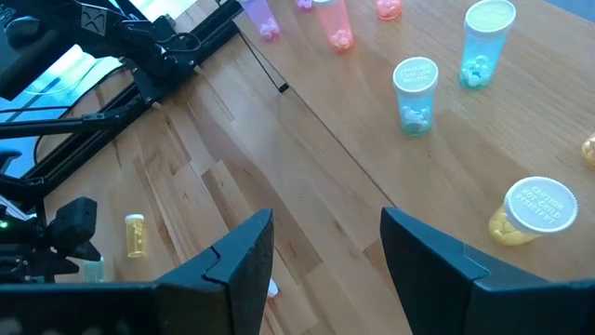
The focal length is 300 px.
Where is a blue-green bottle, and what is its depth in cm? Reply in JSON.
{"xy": [416, 96], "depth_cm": 18.3}
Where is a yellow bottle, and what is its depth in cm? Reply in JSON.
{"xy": [532, 211], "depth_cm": 13.7}
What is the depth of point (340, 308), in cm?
34.2
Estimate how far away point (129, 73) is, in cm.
66.0
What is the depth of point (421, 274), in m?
0.078
